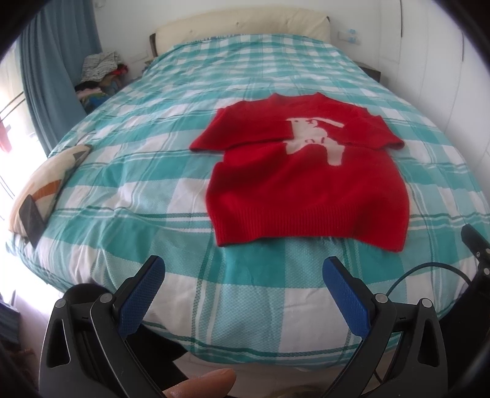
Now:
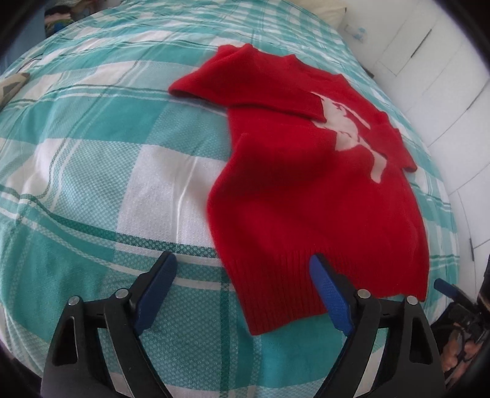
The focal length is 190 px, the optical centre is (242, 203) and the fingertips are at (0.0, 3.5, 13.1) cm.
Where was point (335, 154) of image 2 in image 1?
[287, 157]
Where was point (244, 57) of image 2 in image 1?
[227, 117]
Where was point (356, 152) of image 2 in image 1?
[306, 150]
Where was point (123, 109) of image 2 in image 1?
[167, 163]
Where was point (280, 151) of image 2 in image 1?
[241, 165]
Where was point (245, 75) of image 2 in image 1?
[231, 128]
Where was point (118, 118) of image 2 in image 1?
[166, 168]
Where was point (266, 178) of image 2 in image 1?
[234, 180]
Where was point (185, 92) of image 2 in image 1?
[199, 148]
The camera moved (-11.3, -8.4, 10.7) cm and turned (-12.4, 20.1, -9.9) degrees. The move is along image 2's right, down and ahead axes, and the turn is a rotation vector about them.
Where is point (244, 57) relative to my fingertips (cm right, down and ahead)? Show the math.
Same point in image 1: (227, 117)
Lens distortion: significant, but it mostly cancels in the depth
Without the rotation = (227, 117) rotated by (12.4, -20.1, 9.9) degrees = (171, 42)
Parallax in x = 171 - 244 = -73 px
Pixels from centre = 171 - 242 = -71 px
Depth = (focal length × move right - pixels from centre × move ahead) / parallax = (190 × (-11.3) - (-71) × 10.7) / (-73) = (-2147 - (-759.7)) / (-73) = -1387.3 / (-73) = 19.0 cm
Right of the camera ≈ 0.2 cm
Down from the camera ≈ -18.8 cm
From the fingertips = (right, down, depth) - fingertips = (0.2, -18.8, 19.0) - (0.0, 3.5, 13.1) = (0.2, -22.3, 5.9) cm
Between the fingers? no
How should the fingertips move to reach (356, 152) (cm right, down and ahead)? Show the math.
Same point in image 1: (306, 150)
Lens distortion: too large to triangulate
Depth ≈ 18.8 cm
Right of the camera ≈ 13.5 cm
Down from the camera ≈ -6.1 cm
From the fingertips = (right, down, depth) - fingertips = (13.5, -6.1, 18.8) - (0.0, 3.5, 13.1) = (13.5, -9.6, 5.7) cm
Between the fingers? no
